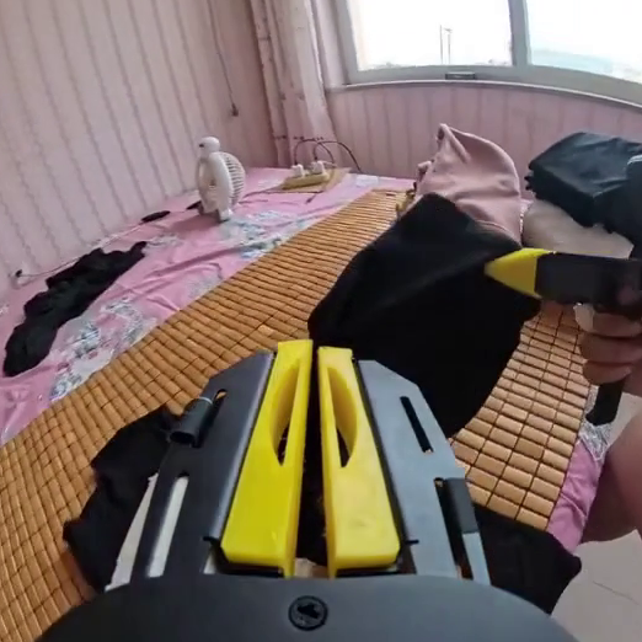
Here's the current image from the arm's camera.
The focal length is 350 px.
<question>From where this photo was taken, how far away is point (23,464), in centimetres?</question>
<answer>62</answer>
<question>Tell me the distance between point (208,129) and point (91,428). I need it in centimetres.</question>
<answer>229</answer>
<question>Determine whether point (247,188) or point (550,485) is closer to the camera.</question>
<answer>point (550,485)</answer>
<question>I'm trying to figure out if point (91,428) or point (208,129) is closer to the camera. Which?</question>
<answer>point (91,428)</answer>
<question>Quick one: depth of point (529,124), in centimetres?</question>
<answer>161</answer>
